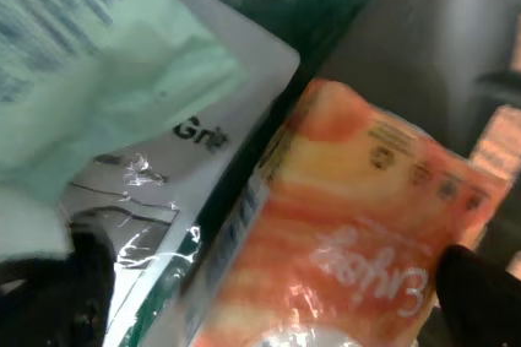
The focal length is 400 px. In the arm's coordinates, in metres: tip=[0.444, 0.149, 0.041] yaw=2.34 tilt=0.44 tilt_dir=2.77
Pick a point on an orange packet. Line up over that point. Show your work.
Orange packet: at (369, 237)
Where the gripper would land: (268, 267)
Error right in the picture ≈ 0.017 m
Error up in the picture ≈ 0.013 m
Picture right, in the arm's axes = (cos(yaw), sin(yaw)) = (cos(2.34), sin(2.34)) = (-0.696, 0.718)
Picture up, in the arm's axes = (-sin(yaw), cos(yaw)) = (-0.718, -0.696)
Move = error right · picture right + error up · picture up = 0.017 · (-0.696, 0.718) + 0.013 · (-0.718, -0.696) = (-0.021, 0.003) m
Goal = tip + move = (0.444, 0.149) + (-0.021, 0.003) = (0.423, 0.152) m
Distance to move = √((-0.021)² + 0.003²) = 0.021 m
Lined up to begin with (within 0.02 m)? 0.021 ≥ 0.02, so no
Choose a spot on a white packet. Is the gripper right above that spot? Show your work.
White packet: at (184, 151)
Where the gripper would land: (268, 267)
Error right in the picture ≈ -0.017 m
Error up in the picture ≈ 0.029 m
Picture right, in the arm's axes = (cos(yaw), sin(yaw)) = (cos(2.34), sin(2.34)) = (-0.696, 0.718)
Picture up, in the arm's axes = (-sin(yaw), cos(yaw)) = (-0.718, -0.696)
Move = error right · picture right + error up · picture up = -0.017 · (-0.696, 0.718) + 0.029 · (-0.718, -0.696) = (-0.009, -0.032) m
Goal = tip + move = (0.444, 0.149) + (-0.009, -0.032) = (0.435, 0.117) m
Distance to move = √((-0.009)² + (-0.032)²) = 0.033 m
Lined up (within 0.02 m)? 0.033 ≥ 0.02, so no
